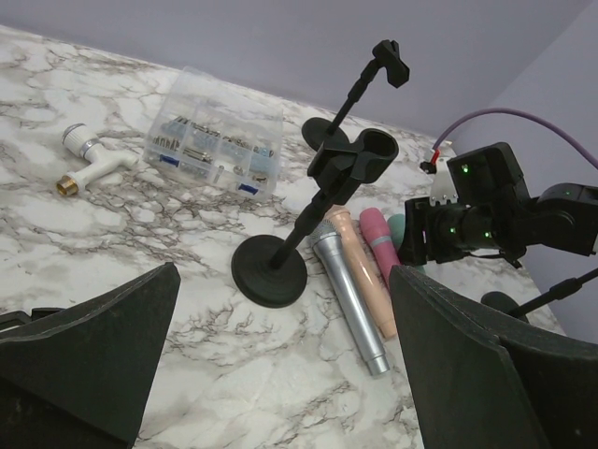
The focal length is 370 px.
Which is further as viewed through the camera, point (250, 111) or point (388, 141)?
point (250, 111)

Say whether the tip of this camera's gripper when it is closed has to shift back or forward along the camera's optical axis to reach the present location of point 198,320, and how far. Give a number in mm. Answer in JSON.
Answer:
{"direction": "forward", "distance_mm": 283}

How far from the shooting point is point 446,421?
9.4 centimetres

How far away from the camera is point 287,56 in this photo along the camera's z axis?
0.730 metres

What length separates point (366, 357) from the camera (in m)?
0.490

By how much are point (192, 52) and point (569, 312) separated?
947 mm

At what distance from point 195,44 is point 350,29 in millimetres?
300

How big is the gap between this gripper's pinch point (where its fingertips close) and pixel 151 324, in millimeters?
53

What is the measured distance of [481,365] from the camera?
7.6 centimetres

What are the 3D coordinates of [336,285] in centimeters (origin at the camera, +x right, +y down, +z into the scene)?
(5.1, 8.2, 53.0)

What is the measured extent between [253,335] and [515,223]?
336mm

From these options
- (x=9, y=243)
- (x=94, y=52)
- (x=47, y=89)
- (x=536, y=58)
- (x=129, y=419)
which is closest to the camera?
(x=129, y=419)

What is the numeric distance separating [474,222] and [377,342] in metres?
0.202

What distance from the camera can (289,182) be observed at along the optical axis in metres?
0.645

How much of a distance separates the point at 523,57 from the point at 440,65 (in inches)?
8.67

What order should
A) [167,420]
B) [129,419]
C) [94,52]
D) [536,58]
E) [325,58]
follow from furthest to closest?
[536,58] → [325,58] → [94,52] → [167,420] → [129,419]

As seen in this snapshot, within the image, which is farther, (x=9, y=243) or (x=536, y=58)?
(x=536, y=58)

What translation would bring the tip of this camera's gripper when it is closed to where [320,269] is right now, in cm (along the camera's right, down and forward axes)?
(3.6, 4.4, 41.2)

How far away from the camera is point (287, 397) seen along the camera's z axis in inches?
16.77

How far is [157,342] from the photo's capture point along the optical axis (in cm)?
12.8

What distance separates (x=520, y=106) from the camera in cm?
91.1

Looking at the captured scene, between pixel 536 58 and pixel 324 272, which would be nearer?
pixel 324 272

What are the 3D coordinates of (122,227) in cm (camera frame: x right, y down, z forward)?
(-22.4, -0.2, 45.7)

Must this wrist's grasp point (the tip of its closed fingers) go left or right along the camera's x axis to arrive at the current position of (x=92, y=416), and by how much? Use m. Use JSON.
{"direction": "left", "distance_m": 0.045}

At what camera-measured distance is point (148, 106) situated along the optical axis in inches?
23.62

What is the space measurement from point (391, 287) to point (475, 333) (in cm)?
6.6

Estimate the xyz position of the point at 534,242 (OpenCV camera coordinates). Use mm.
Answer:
(262, 15, 406)
